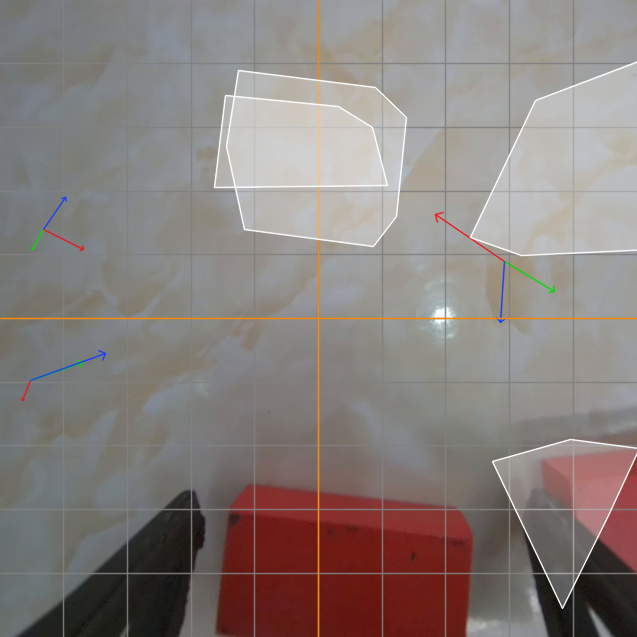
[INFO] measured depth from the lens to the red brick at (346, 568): 3 inches.
